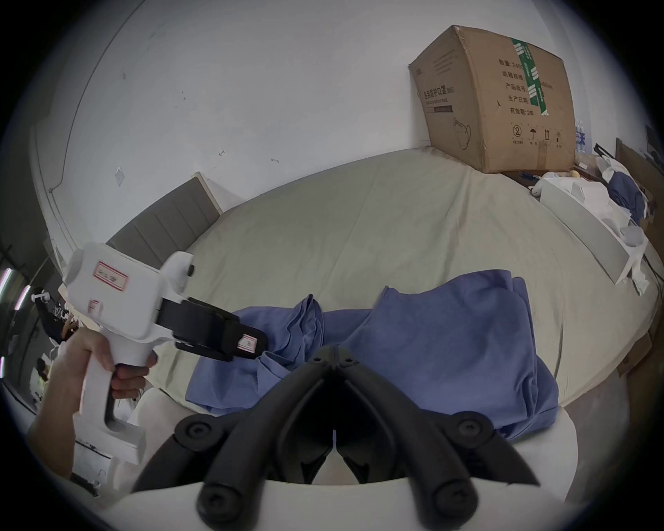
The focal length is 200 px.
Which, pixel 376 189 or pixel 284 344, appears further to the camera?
pixel 376 189

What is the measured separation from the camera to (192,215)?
1.052 m

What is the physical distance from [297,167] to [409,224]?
98.1 centimetres

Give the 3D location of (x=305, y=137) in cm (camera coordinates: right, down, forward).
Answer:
(-15.4, -74.7, 98.4)

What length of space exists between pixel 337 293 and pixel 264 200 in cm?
87.8

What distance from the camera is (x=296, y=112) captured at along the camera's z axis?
88.5 centimetres

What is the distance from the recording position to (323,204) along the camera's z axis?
0.607 m

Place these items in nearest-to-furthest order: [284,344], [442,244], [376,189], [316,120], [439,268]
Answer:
[284,344] → [439,268] → [442,244] → [376,189] → [316,120]

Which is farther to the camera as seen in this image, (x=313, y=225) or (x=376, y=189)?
(x=376, y=189)

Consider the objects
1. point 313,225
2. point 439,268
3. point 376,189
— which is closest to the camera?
point 439,268

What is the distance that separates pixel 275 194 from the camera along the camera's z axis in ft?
3.248

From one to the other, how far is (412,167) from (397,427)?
78.3cm

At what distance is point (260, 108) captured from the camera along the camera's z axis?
867mm

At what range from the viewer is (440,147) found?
0.766 metres

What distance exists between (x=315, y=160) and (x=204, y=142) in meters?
0.814

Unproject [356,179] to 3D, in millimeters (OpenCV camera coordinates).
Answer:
(97, -333, 711)

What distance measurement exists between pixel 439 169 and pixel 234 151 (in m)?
1.195

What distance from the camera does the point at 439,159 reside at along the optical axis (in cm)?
65.3

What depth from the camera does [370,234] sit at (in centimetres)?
38.7

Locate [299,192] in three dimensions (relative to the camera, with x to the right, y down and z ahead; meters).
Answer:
(-0.145, -0.330, 0.839)

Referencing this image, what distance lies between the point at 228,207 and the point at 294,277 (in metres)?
1.292

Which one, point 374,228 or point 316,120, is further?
point 316,120

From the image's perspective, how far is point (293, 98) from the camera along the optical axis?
0.828 m
